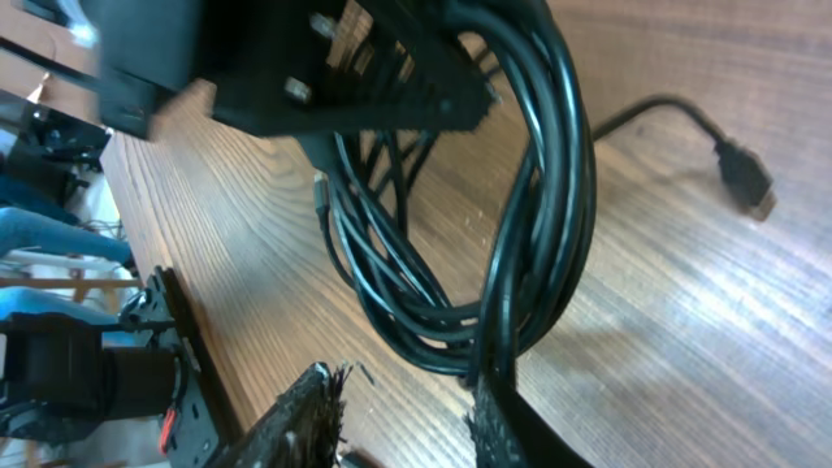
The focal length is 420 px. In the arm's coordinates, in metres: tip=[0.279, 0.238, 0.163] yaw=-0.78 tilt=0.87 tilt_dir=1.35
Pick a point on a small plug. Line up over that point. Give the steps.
Small plug: at (746, 177)
Spot straight below the gripper: (579, 367)
Offset right in the picture: about 0.091 m
Offset up in the picture: about 0.094 m
Picture right, in the arm's axes = (cos(yaw), sin(yaw)) = (cos(-0.78), sin(-0.78)) = (0.711, -0.703)
Picture up, in the arm's axes = (-sin(yaw), cos(yaw)) = (0.703, 0.711)
Move = offset right * picture right + offset up * picture up = 0.091 * (0.711, -0.703) + 0.094 * (0.703, 0.711) = (0.131, 0.003) m
New position = tip + move = (0.279, 0.238) + (0.131, 0.003) = (0.410, 0.241) m
Distance to move = sqrt(0.131^2 + 0.003^2) = 0.131 m
Lined up before the move (within 0.02 m)? 0.131 >= 0.02, so no
